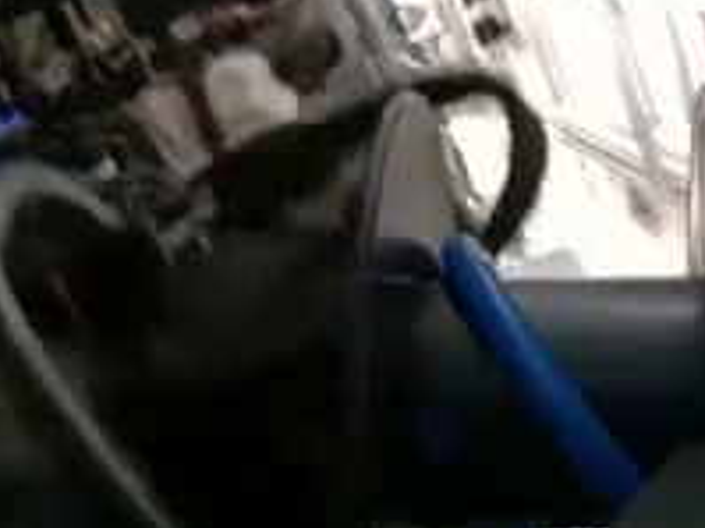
The spot at (377, 441) sits 0.112 metres from the camera.
The estimated depth of the spot at (579, 380) from the camera is 0.112 metres.
The spot at (582, 526) appears at a camera distance of 0.113 metres.
From the viewpoint of this photo, the spot at (543, 19) is 5.620 metres away.
Given the spot at (426, 398) and the spot at (681, 526), the farther one from the lens is the spot at (426, 398).
